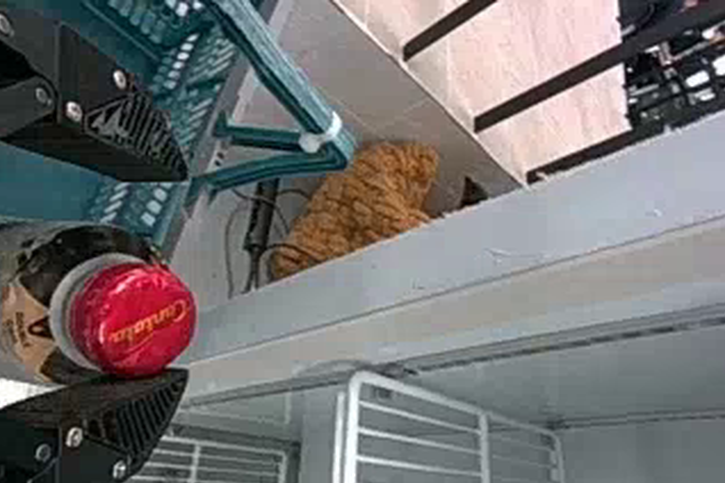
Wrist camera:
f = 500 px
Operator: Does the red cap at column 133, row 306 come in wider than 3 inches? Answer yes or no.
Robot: no
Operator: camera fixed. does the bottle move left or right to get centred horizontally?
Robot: right
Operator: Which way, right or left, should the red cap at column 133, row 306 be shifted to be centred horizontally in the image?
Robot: right
